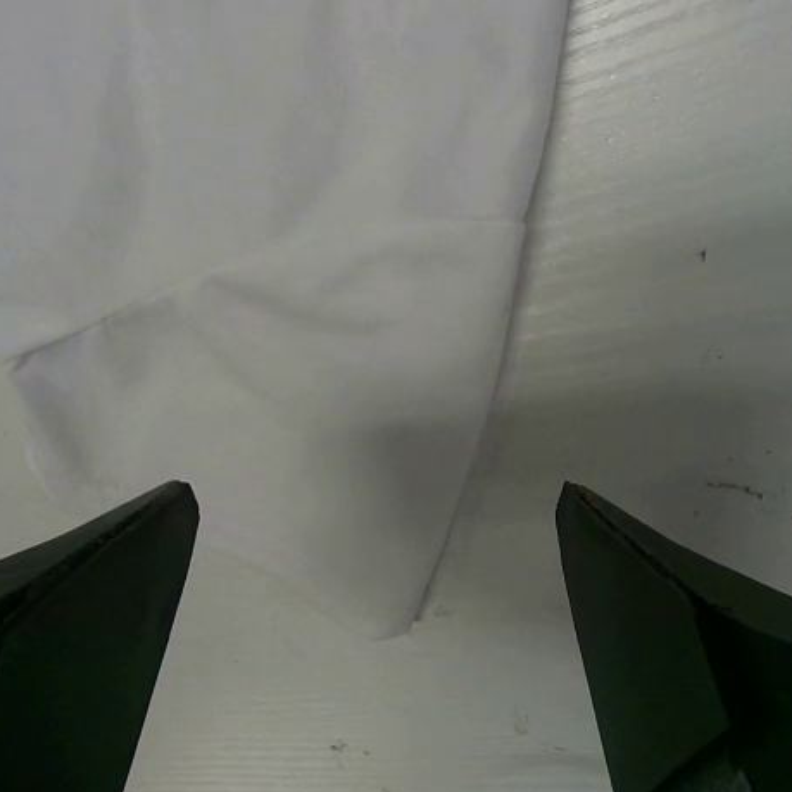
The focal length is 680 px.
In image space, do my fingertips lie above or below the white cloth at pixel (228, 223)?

below

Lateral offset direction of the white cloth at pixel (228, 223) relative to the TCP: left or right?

left

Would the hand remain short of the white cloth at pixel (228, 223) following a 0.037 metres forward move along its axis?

yes

